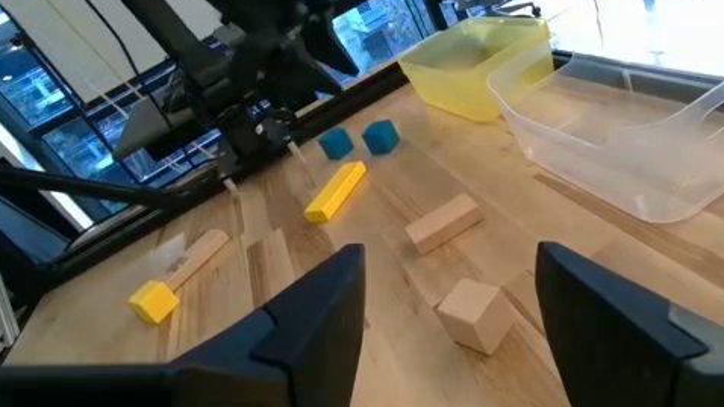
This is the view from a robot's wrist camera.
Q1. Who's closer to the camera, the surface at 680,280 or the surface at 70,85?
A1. The surface at 680,280.

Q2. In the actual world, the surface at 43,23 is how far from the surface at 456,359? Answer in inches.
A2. 134.5 inches.

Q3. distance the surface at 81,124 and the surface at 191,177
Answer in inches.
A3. 112.8 inches.

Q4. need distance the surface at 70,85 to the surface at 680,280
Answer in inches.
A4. 138.1 inches.

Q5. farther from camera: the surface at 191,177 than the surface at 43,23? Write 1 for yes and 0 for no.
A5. 0

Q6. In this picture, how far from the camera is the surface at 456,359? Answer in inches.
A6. 11.9 inches.

